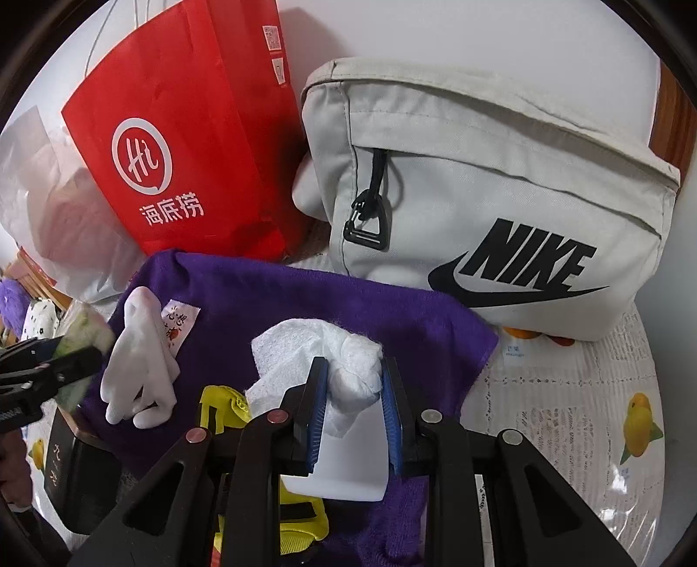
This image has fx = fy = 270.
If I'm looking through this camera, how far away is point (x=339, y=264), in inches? 8.2 inches
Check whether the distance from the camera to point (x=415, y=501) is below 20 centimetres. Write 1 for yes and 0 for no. 1
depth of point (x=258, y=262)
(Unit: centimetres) 22.2 centimetres
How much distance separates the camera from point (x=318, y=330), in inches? 5.4 inches
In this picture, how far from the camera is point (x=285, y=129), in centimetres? 20.6 centimetres
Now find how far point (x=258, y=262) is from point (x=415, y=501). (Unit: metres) 0.213 metres
